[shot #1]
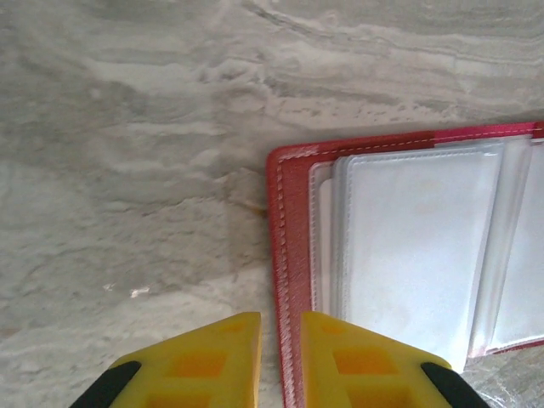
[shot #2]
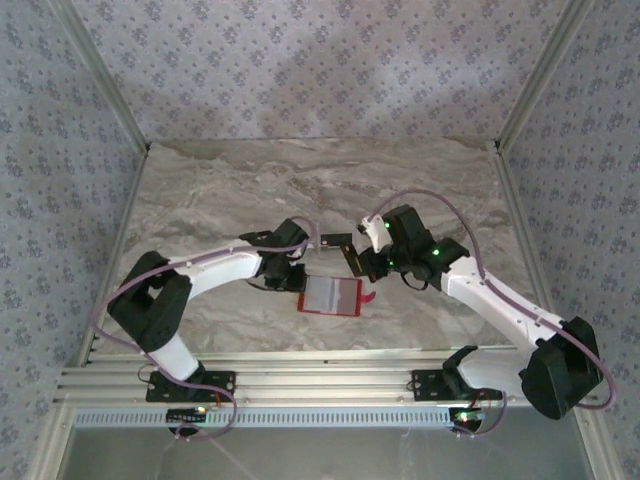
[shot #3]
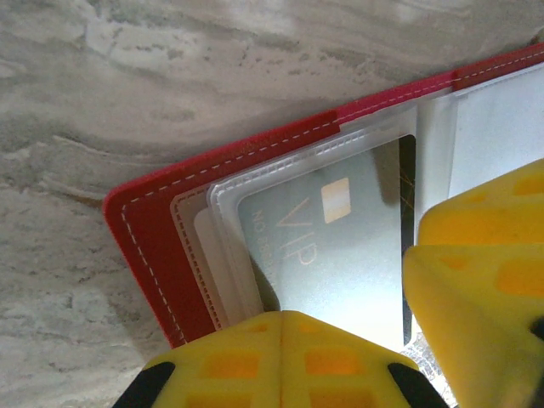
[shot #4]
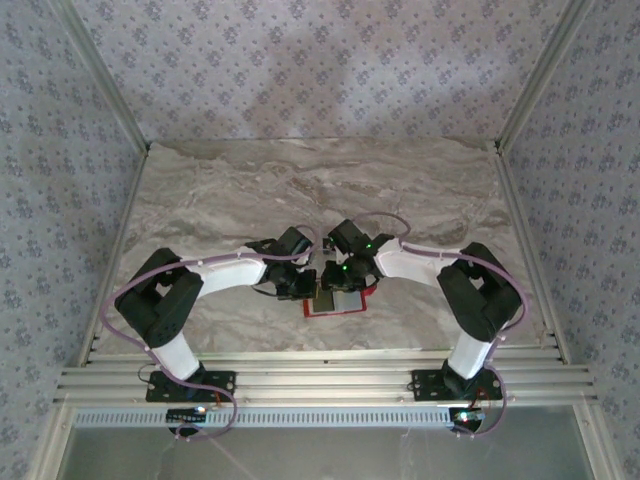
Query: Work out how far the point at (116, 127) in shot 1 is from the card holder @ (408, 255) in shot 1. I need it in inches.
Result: My estimate is 3.9 inches.
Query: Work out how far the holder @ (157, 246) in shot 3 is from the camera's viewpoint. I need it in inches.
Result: It's roughly 2.9 inches from the lens.
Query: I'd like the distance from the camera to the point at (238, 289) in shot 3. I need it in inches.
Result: Approximately 3.3 inches.
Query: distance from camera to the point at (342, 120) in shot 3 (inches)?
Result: The depth is 3.3 inches.
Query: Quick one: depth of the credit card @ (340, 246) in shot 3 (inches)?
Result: The depth is 3.7 inches.
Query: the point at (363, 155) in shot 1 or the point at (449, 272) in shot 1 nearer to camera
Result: The point at (363, 155) in shot 1 is nearer.
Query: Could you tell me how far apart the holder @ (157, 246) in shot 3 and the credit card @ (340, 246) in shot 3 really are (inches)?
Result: Straight line: 1.9 inches.
